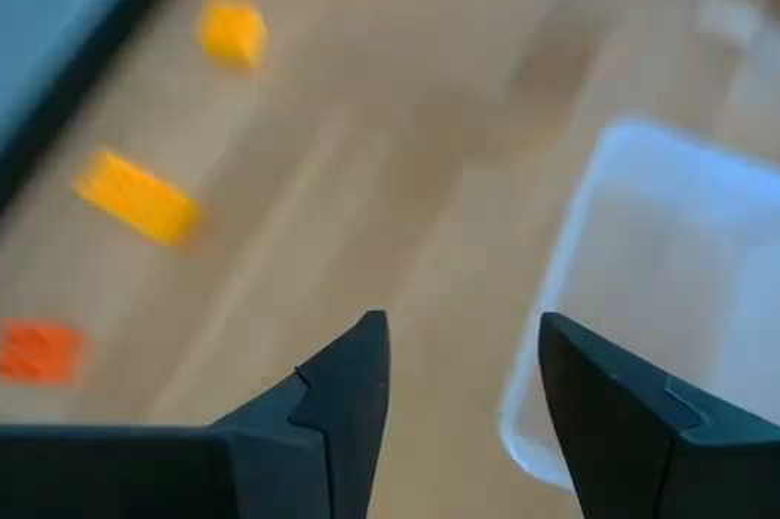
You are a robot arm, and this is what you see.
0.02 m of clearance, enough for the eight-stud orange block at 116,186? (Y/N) N
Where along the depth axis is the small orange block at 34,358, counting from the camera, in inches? 10.3
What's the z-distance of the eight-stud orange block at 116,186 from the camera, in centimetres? 28.3
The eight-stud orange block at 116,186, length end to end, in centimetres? 6.6
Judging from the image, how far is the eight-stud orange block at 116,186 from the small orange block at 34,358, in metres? 0.105
